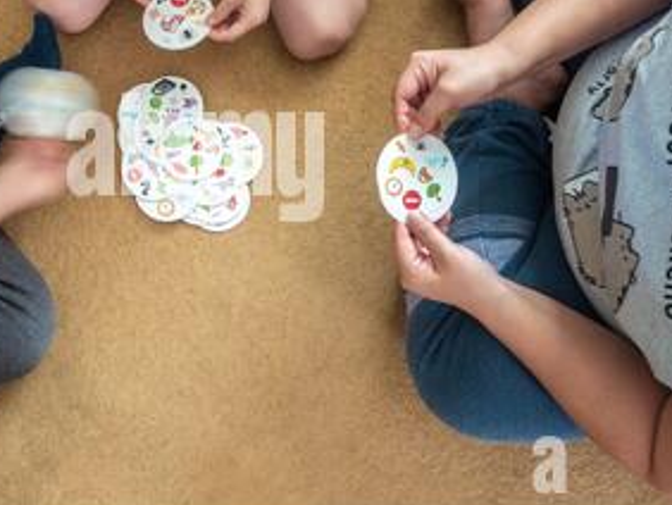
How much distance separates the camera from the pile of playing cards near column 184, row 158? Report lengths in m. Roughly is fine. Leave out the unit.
1.5
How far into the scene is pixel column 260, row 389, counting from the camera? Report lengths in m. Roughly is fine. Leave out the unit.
1.5
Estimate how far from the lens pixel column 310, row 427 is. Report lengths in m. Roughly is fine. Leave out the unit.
1.5
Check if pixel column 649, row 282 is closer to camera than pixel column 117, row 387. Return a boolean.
true
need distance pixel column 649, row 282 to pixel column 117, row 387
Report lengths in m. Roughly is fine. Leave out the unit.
0.6
